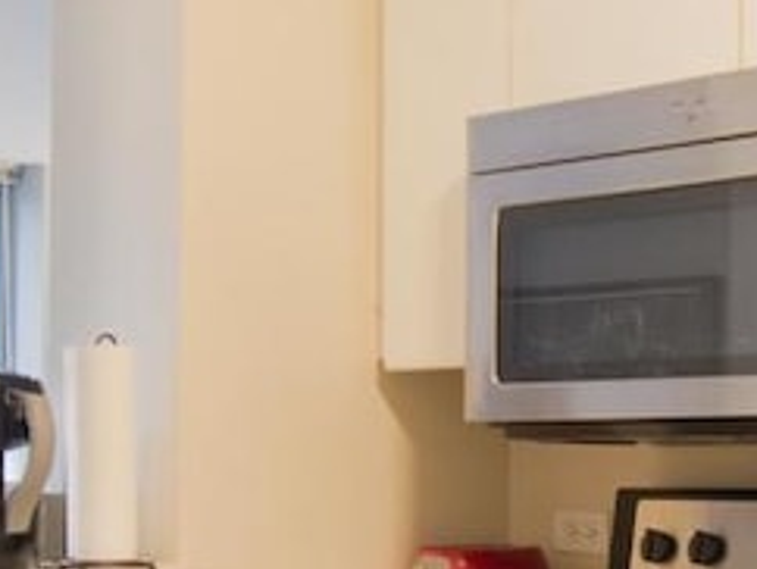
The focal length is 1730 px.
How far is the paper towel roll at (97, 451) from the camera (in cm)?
227.9
